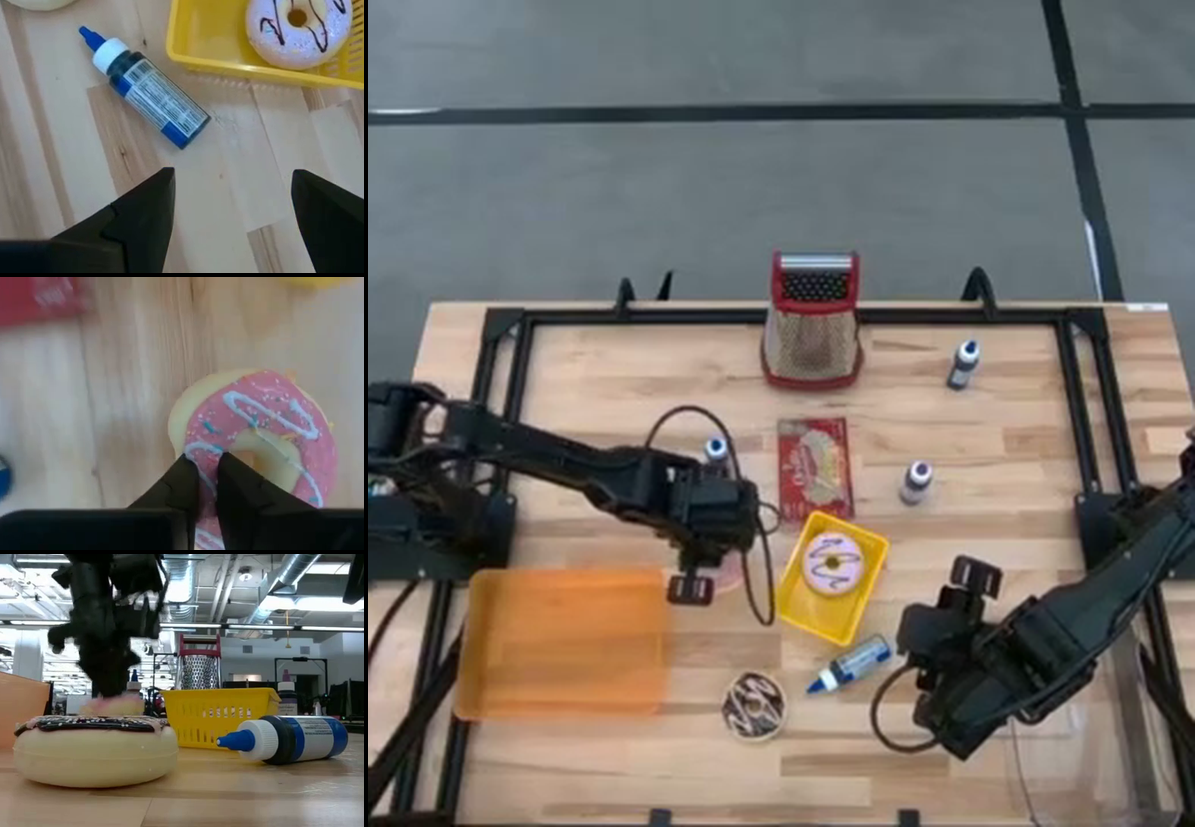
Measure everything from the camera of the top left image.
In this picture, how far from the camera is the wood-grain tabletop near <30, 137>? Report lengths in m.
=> approx. 0.244 m
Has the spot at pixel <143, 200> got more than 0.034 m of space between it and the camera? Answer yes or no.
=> yes
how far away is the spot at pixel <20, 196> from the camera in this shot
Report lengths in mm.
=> approx. 241 mm
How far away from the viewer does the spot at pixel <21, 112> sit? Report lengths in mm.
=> approx. 245 mm
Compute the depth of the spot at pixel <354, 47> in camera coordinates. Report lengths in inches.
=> approx. 8.8 in
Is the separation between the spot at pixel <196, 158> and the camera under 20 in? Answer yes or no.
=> yes
